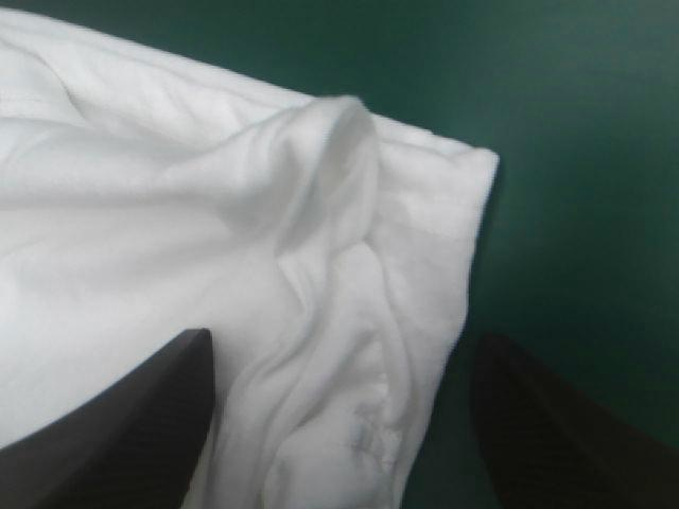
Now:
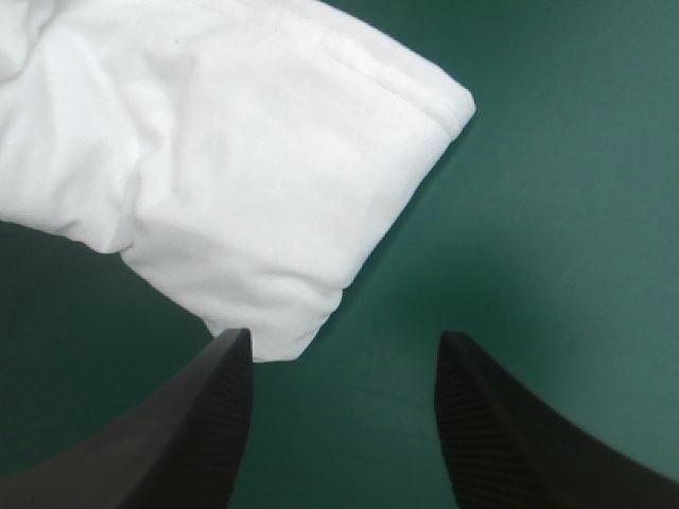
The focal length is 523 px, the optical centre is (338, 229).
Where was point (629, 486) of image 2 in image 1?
on the gripper
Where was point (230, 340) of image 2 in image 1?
on the gripper
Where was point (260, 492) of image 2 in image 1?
out of view
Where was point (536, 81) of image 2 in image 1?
out of view
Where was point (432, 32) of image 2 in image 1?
out of view
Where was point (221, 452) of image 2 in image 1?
on the gripper
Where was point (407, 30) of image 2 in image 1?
out of view
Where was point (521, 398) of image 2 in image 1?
on the gripper
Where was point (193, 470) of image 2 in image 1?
on the gripper
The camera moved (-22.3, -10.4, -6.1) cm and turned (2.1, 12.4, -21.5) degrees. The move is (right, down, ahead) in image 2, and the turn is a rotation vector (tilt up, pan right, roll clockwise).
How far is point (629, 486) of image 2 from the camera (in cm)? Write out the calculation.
Match in image 1: it moves with the camera, so can't triangulate
Estimated depth ≈ 6.4 cm
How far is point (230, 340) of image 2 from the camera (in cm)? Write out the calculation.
Match in image 1: it moves with the camera, so can't triangulate
Estimated depth ≈ 10.9 cm
